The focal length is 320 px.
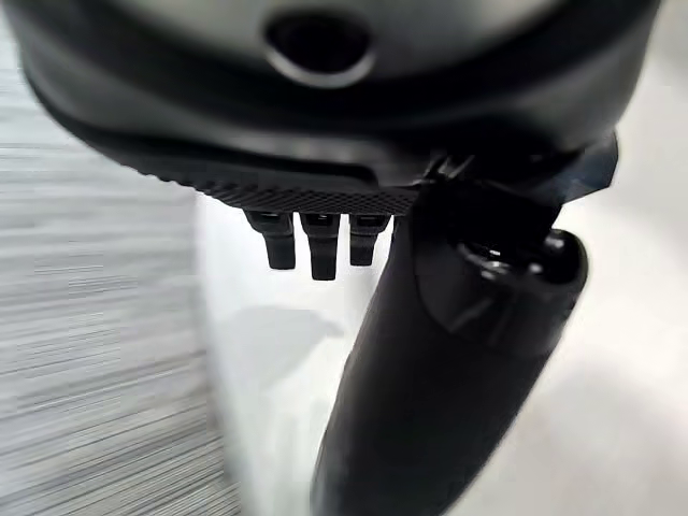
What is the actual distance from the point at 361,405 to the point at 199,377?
0.49 metres

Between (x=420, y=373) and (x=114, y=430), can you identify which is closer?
(x=420, y=373)

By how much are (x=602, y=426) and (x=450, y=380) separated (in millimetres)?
148

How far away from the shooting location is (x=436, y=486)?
8.1cm

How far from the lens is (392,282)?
6.9 centimetres

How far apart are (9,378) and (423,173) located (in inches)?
23.05

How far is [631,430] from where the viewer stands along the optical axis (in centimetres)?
15.4

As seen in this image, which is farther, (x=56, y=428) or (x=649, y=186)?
(x=56, y=428)

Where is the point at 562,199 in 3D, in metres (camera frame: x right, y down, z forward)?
(0.038, -0.013, 0.061)

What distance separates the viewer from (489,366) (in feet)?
0.21

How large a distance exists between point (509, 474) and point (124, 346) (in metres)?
0.51

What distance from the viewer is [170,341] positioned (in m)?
0.50

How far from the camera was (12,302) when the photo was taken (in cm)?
44.3

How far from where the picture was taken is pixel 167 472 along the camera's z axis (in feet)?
1.38

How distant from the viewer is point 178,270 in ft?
1.85

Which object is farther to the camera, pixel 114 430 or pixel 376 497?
pixel 114 430

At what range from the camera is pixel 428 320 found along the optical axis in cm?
6.4

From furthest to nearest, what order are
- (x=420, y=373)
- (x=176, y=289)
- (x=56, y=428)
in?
(x=176, y=289)
(x=56, y=428)
(x=420, y=373)

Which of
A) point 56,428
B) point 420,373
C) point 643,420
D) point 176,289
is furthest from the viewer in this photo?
point 176,289

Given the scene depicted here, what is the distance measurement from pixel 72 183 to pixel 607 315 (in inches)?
30.52

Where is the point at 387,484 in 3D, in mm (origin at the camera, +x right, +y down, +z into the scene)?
(7, 55, 84)

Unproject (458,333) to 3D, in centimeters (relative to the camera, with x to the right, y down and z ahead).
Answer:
(1.9, 1.2, 6.2)
